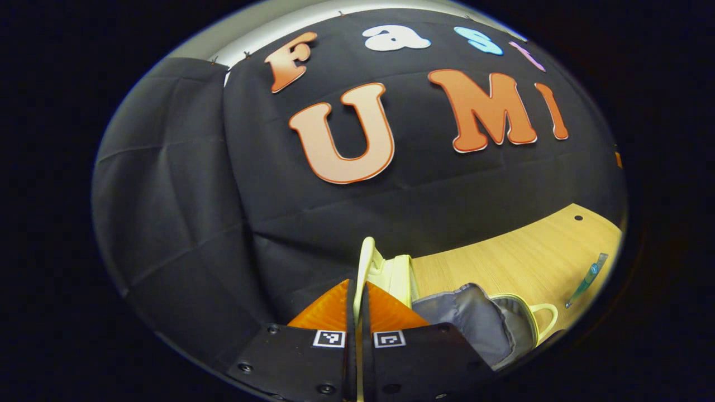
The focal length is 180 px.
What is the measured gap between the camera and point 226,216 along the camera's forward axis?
550 mm

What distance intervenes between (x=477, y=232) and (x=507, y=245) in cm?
15.5

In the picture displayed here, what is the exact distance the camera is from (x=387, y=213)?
600 millimetres

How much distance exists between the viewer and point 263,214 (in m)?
0.661

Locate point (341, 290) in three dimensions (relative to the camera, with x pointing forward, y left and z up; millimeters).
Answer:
(118, 12, -73)

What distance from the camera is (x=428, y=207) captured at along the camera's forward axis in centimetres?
56.9

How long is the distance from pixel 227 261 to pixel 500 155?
1066 mm

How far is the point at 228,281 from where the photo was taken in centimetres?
46.4

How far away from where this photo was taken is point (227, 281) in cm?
46.0

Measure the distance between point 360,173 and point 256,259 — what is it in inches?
22.69

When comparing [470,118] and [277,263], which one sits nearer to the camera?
[470,118]

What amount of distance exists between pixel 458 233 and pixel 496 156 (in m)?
0.352

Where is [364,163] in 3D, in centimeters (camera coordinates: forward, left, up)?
(54.4, -2.2, 14.3)

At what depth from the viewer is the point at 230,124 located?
1.858ft

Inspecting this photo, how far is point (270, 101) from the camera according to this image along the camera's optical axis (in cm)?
52.1

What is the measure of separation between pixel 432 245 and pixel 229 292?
79.5 cm

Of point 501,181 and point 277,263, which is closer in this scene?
point 501,181

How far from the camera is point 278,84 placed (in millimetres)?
494

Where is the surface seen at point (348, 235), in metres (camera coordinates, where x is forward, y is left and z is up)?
(0.654, 0.034, -0.134)

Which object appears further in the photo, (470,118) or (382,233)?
(382,233)

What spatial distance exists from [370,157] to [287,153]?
0.293 metres
